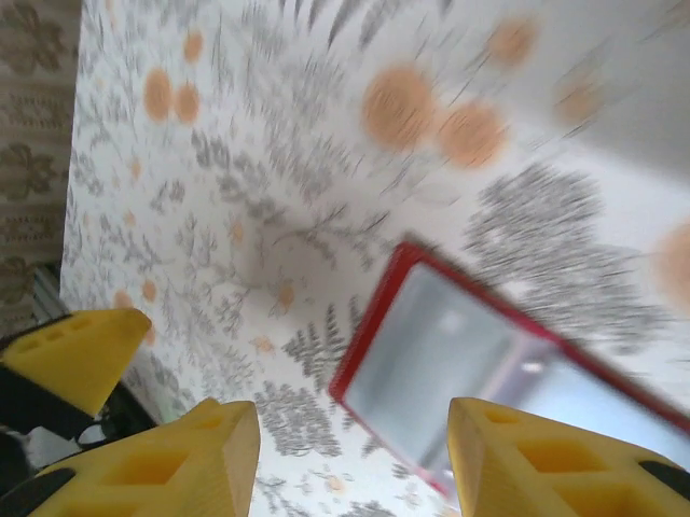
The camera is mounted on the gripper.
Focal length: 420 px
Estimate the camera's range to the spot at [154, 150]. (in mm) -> 337 millimeters
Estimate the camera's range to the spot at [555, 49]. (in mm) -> 164 millimeters
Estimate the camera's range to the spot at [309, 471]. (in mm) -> 274 millimeters
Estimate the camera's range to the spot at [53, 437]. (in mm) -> 223 millimeters
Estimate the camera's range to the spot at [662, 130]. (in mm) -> 147 millimeters
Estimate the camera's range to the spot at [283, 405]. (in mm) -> 282 millimeters
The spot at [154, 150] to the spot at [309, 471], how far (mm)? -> 269 millimeters
